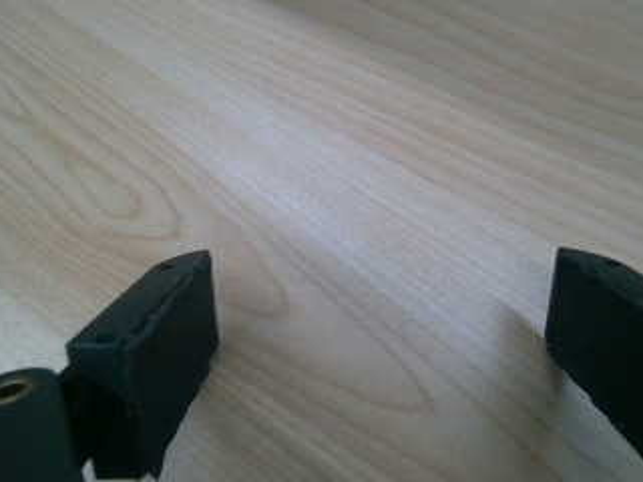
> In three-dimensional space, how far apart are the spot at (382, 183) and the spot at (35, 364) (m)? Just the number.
0.099
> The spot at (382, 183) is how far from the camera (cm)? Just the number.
12.7
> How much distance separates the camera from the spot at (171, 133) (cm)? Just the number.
13.9
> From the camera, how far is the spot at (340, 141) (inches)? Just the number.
5.3
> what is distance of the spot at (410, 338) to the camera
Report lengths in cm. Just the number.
10.4
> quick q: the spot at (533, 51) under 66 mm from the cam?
no
